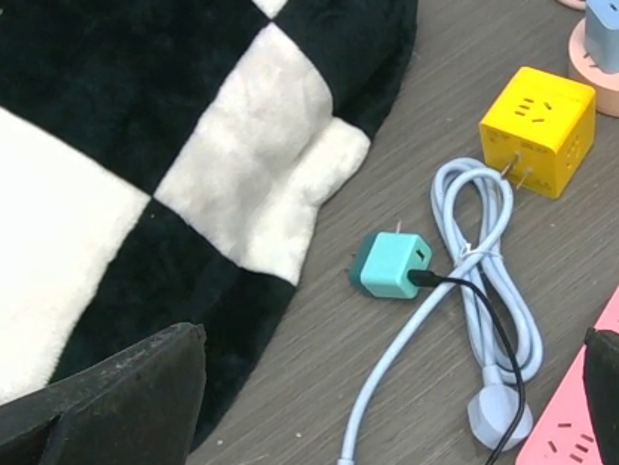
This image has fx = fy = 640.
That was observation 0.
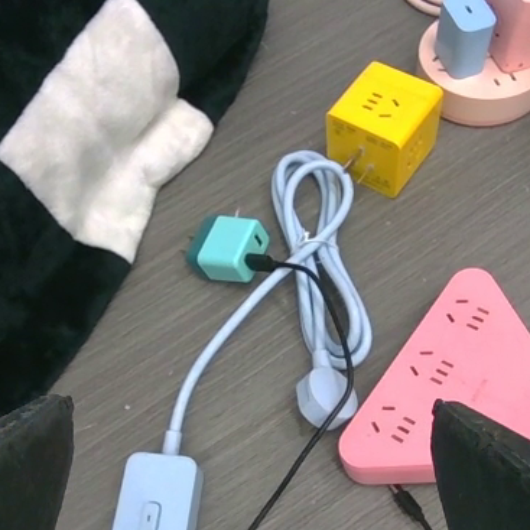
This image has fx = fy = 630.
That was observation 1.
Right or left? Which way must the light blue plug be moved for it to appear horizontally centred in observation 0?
left

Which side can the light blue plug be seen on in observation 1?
right

